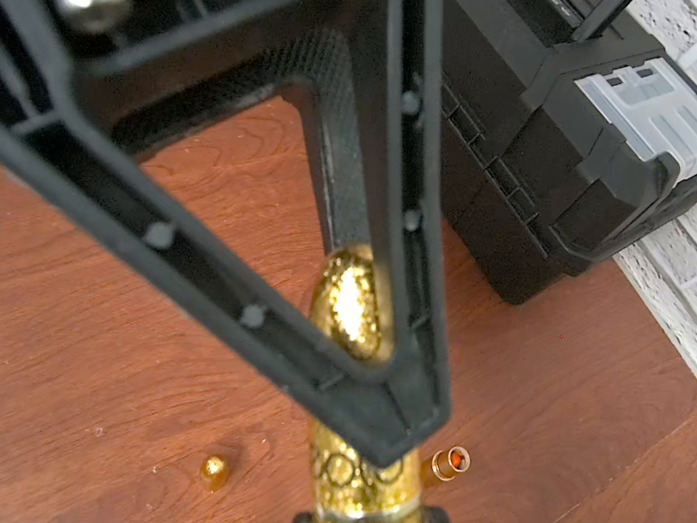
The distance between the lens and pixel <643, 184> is 34.4 cm.
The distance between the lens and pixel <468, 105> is 42.9 cm.
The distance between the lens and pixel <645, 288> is 54.4 cm.
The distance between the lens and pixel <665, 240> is 52.6 cm.
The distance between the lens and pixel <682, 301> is 52.4 cm.
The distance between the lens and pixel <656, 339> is 50.7 cm.
